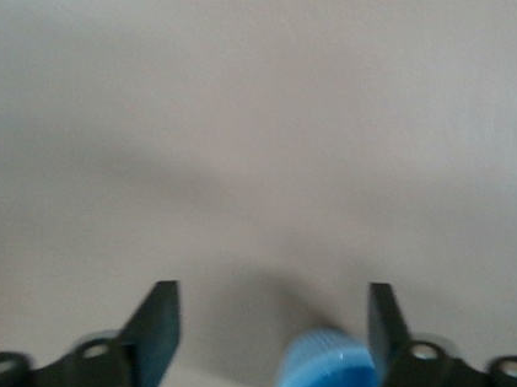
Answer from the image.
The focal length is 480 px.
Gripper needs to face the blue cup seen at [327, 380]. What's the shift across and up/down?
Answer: 24mm right / 72mm down
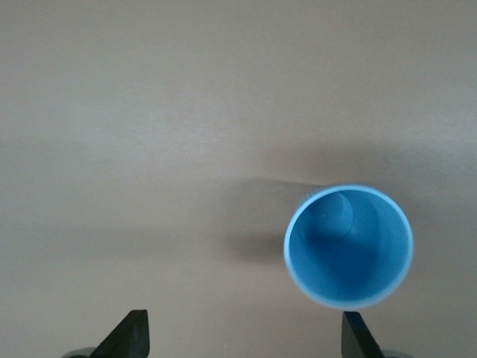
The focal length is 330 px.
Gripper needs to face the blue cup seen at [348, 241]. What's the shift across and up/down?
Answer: 88mm right / 17mm up
